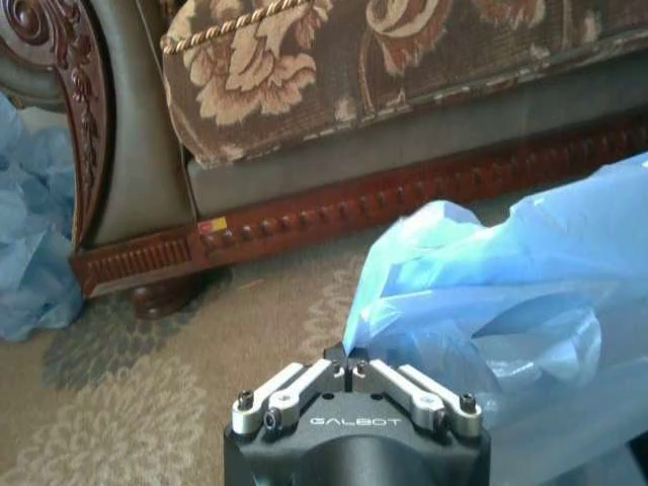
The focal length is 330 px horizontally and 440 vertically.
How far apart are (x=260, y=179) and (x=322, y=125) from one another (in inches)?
6.72

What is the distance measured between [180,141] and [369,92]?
347 millimetres

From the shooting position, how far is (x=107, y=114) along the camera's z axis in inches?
22.36

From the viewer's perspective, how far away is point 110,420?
1.813ft

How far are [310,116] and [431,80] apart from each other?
0.648 feet

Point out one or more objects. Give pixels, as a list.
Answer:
- garbage bag (505, 294)

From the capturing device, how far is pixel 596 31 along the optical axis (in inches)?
20.19

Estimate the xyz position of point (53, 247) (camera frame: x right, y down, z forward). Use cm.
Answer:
(-63.9, 0.2, 75.8)

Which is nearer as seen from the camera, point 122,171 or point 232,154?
point 232,154

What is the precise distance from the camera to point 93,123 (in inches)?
22.35

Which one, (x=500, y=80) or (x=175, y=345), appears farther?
(x=175, y=345)

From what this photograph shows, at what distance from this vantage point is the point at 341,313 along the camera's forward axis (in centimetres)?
64.5

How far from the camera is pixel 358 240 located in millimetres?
821

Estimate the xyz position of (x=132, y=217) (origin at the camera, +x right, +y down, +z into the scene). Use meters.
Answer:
(-0.384, -0.043, 0.641)

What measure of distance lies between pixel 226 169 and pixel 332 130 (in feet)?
0.727

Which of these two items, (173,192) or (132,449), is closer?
(132,449)

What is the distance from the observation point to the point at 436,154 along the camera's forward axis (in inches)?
26.03

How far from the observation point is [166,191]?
2.052ft
